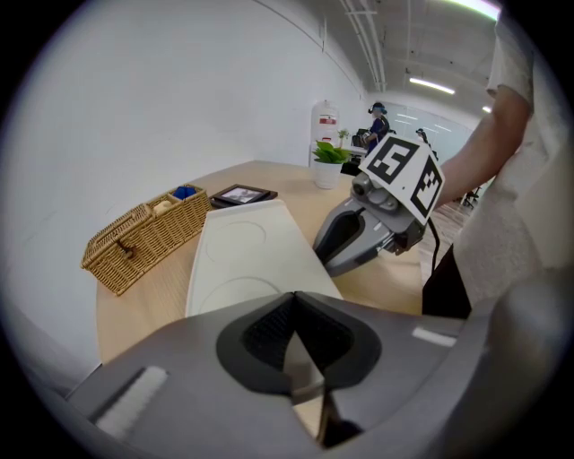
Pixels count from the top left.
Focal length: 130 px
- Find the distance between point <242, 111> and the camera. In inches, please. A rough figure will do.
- 27 inches
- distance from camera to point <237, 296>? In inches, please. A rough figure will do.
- 5 inches
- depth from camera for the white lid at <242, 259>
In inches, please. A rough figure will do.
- 6 inches
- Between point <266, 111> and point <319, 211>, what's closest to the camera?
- point <319, 211>
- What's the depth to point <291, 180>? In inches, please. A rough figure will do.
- 22 inches
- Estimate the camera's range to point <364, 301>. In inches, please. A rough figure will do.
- 7 inches
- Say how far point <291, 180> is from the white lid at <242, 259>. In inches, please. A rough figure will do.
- 19 inches
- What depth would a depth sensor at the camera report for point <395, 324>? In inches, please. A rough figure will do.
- 2 inches
